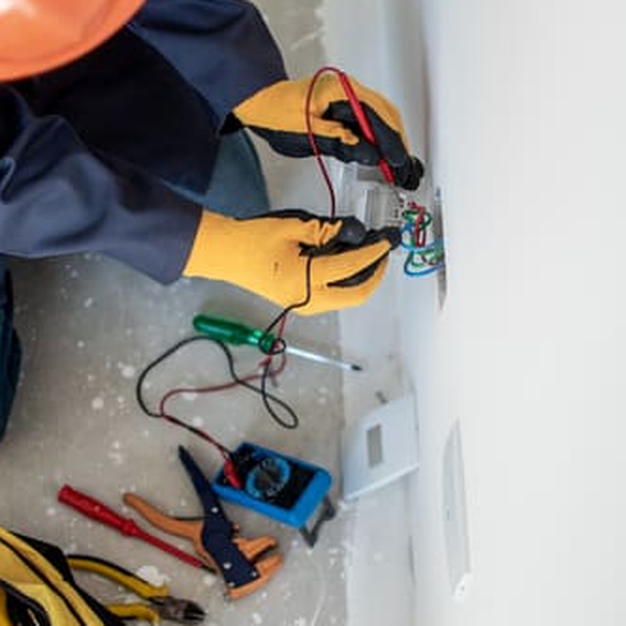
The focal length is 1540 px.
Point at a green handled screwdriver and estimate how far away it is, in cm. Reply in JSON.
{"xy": [258, 339], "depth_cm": 175.8}
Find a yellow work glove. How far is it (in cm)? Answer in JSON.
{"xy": [292, 258], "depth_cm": 147.5}
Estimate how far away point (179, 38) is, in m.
1.541
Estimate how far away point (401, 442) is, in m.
1.638
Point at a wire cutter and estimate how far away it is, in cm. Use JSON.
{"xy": [217, 536], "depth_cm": 167.2}
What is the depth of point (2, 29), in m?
1.092
